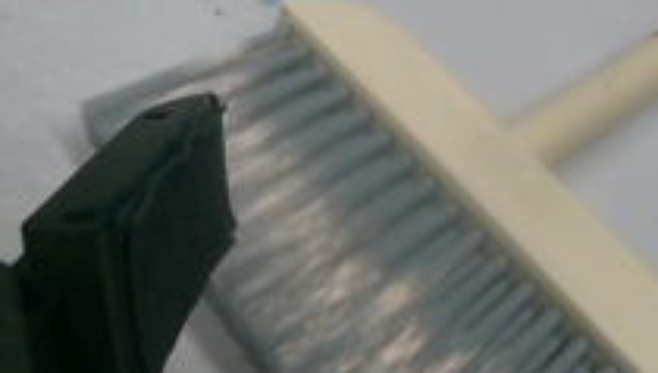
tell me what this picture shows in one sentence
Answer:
a dark gripper finger is over the grey bristles of a cream-coloured brush lying on a pale surface.
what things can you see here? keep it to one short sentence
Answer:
a brush with grey bristles and a cream handle, and a dark gripper finger, on a whitish surface.
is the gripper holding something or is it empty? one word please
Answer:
empty
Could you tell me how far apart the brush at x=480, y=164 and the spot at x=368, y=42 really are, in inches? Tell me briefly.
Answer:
The straight-line distance between the brush at x=480, y=164 and the spot at x=368, y=42 is 2.1 inches.
